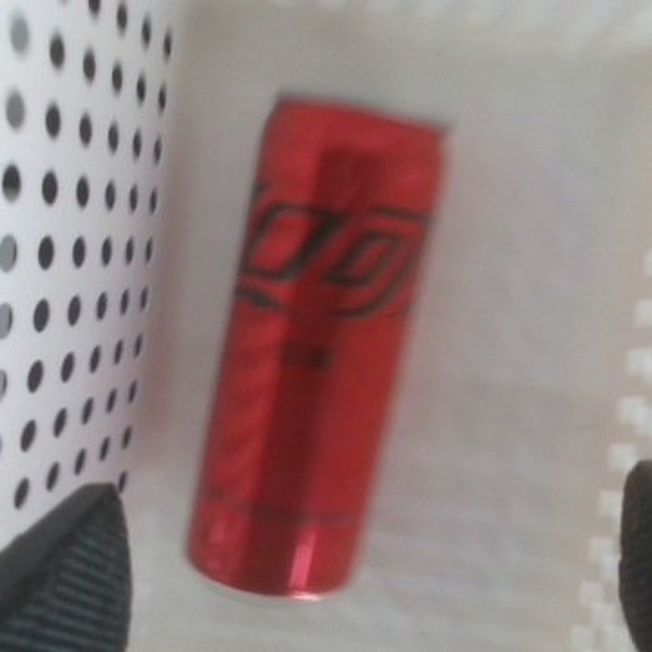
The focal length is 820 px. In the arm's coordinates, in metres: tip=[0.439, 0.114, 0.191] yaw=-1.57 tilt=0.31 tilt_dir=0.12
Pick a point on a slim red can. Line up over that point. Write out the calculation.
Slim red can: pixel (319, 345)
Going straight down, the gripper lands at: (390, 393)
Error right in the image ≈ -0.018 m
Error up in the image ≈ 0.021 m
Image right, in the arm's axes = (cos(yaw), sin(yaw)) = (cos(-1.57), sin(-1.57)) = (0.001, -1.000)
Image up, in the arm's axes = (-sin(yaw), cos(yaw)) = (1.000, 0.001)
Move = error right × image right + error up × image up = -0.018 × (0.001, -1.000) + 0.021 × (1.000, 0.001) = (0.021, 0.018) m
Target = tip + move = (0.439, 0.114) + (0.021, 0.018) = (0.460, 0.132) m
Length of the move = √(0.021² + 0.018²) = 0.028 m
Lined up to begin with (within 0.02 m)? 0.028 ≥ 0.02, so no
